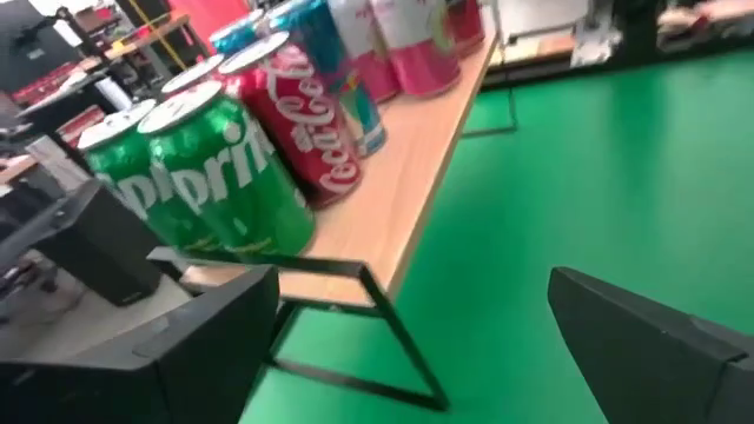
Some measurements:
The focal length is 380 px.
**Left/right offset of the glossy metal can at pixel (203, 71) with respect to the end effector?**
left: 144 mm

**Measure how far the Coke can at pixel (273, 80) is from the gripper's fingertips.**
190 mm

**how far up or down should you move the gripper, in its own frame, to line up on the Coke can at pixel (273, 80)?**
up: 53 mm

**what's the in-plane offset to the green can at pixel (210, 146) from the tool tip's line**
left: 105 mm; up: 19 mm

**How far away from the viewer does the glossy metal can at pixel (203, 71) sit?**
285 mm

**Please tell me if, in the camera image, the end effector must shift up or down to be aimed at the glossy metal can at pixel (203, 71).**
up

